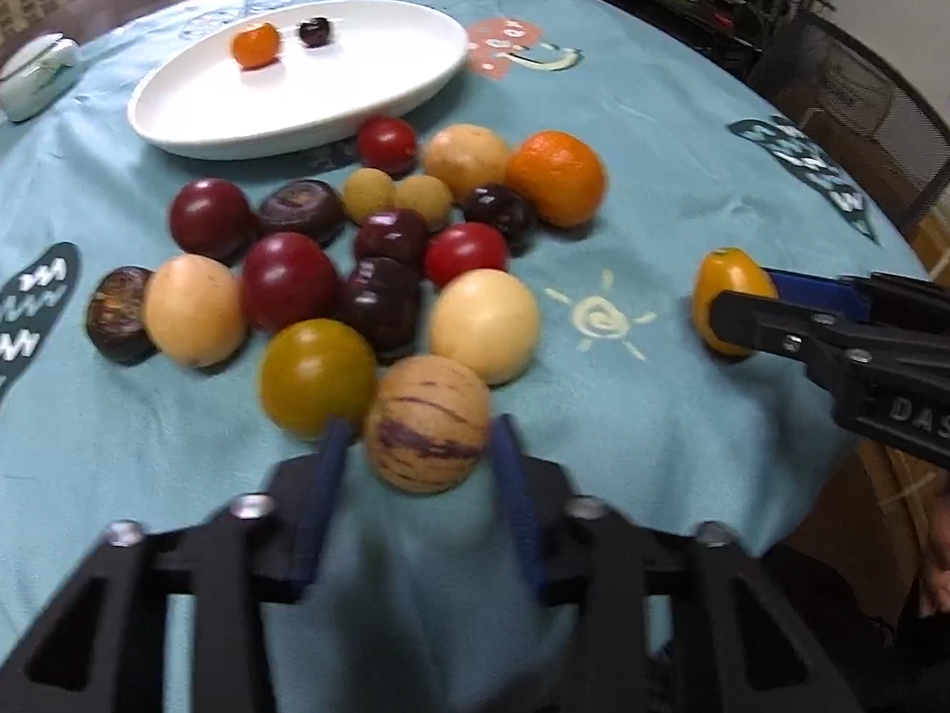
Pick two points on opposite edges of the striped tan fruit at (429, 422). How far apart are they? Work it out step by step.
Physical size: about 4.1 cm
Endpoints: (406, 492), (451, 359)
Size in the image = sqrt((451 - 406)^2 + (492 - 359)^2) = 140 px
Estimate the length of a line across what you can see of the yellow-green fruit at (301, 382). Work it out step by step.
Physical size: about 3.9 cm
Endpoints: (259, 396), (375, 358)
Size in the image = sqrt((375 - 259)^2 + (396 - 358)^2) = 122 px
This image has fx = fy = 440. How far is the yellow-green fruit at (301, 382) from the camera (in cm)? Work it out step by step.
Distance = focal length * physical size / size in the image = 440 * 3.9 / 122 = 14.1 cm
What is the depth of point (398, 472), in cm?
11.7
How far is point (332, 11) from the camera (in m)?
0.345
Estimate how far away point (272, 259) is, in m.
0.151
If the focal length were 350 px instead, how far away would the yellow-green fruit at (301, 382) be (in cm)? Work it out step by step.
Distance = focal length * physical size / size in the image = 350 * 3.9 / 122 = 11.2 cm
